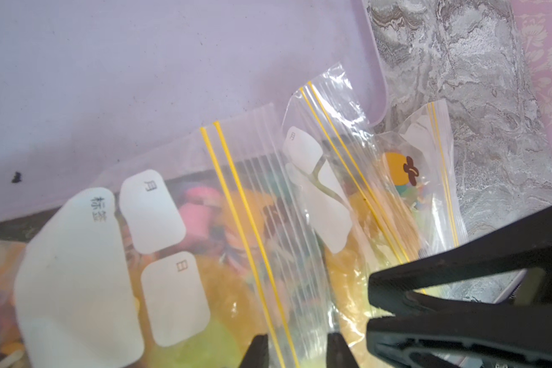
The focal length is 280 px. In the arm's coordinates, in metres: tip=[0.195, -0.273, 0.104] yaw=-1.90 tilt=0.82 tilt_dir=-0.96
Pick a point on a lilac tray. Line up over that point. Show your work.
Lilac tray: pixel (94, 47)
Spot straight below the gripper: (218, 298)
Error right in the picture: about -0.073 m
Error up in the picture: about 0.129 m
Picture right, in the arm's axes = (cos(yaw), sin(yaw)) = (cos(-1.90), sin(-1.90)) = (-0.323, -0.946)
Picture up, in the arm's axes = (-sin(yaw), cos(yaw)) = (0.946, -0.323)
Move = error right * picture right + error up * picture up = -0.073 * (-0.323, -0.946) + 0.129 * (0.946, -0.323) = (0.146, 0.027) m
Target = tip + move = (0.195, -0.273) + (0.146, 0.027) = (0.341, -0.246) m
Length of the move = sqrt(0.146^2 + 0.027^2) = 0.148 m
Already lined up (within 0.02 m)? 0.148 >= 0.02, so no
